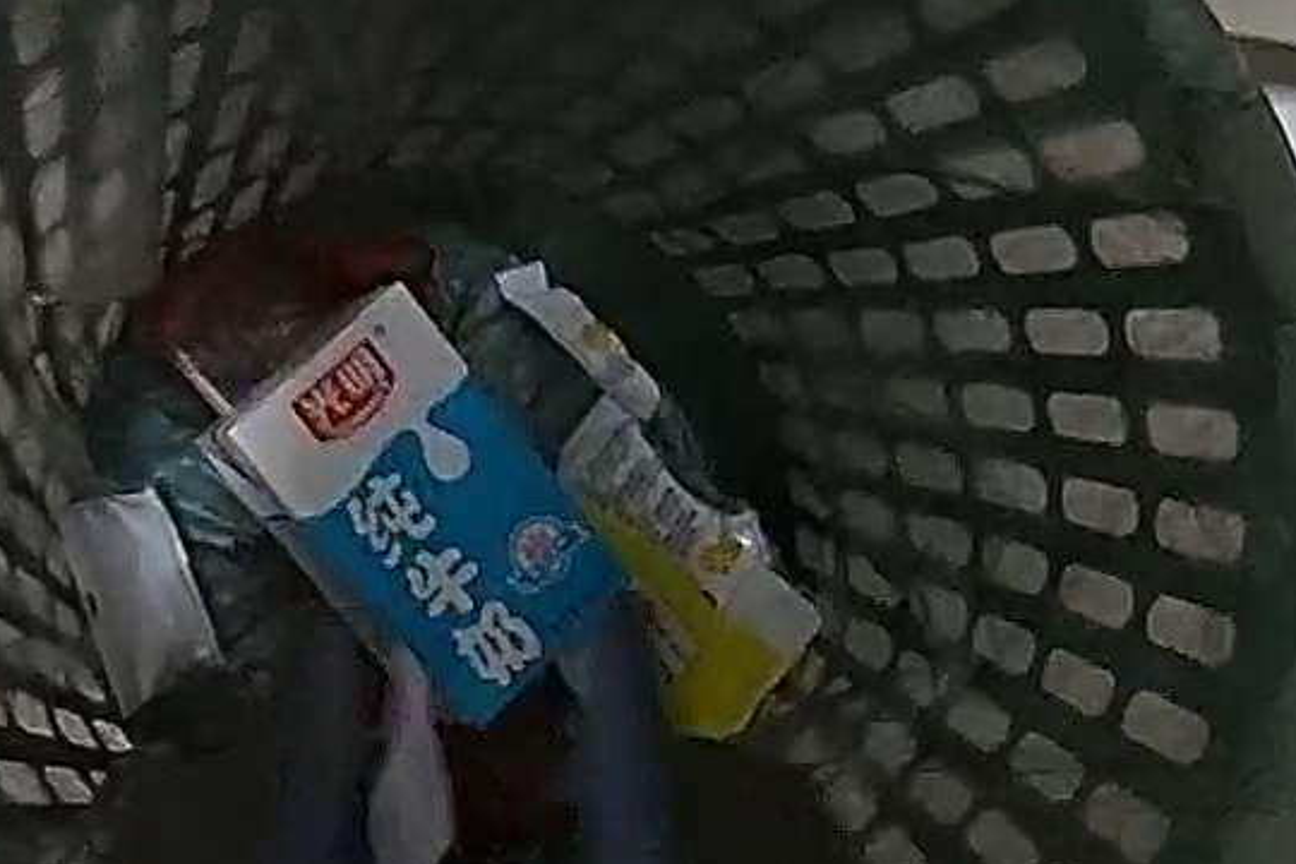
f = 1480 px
Q1. I want a half-size crop that includes the blue-and-white milk carton at (435, 505). Which half do I discard, right or left?
A1. Right

Q2. Pushing it away from the image centre, which direction does the blue-and-white milk carton at (435, 505) go: right or left?
A2. Left

